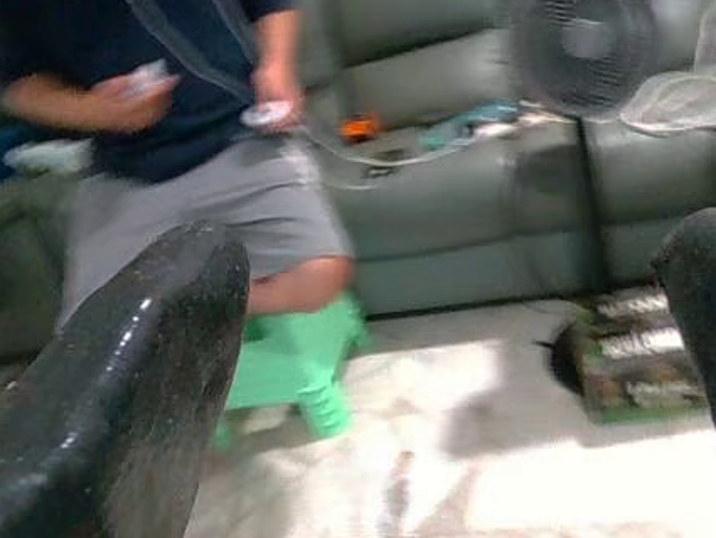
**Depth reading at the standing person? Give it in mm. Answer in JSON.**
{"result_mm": null}

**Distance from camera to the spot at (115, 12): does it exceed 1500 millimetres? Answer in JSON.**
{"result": false}

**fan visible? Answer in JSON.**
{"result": true}

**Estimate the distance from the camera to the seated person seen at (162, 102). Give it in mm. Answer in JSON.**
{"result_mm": 1124}

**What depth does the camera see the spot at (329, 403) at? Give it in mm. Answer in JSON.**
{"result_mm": 1397}

